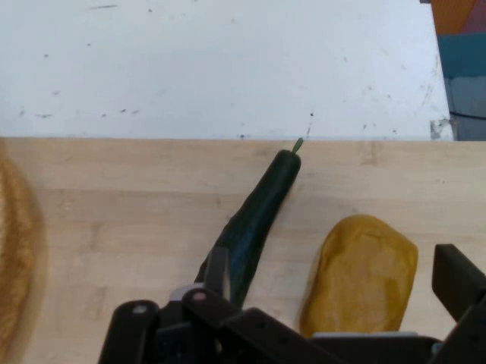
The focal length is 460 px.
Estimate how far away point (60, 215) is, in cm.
36.3
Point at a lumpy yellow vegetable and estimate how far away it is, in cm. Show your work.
Location: (363, 280)
Edge pixels: (317, 269), (408, 298)
Apparent size = sqrt((408 - 317)^2 + (298 - 269)^2) = 96 px
True size ≈ 5.4 cm
Depth = focal length * true size / apparent size = 460 * 5.4 / 96 = 25.9 cm
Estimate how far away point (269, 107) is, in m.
0.385
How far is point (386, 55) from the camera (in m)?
0.385
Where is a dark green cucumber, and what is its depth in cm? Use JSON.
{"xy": [244, 235], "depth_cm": 29.5}
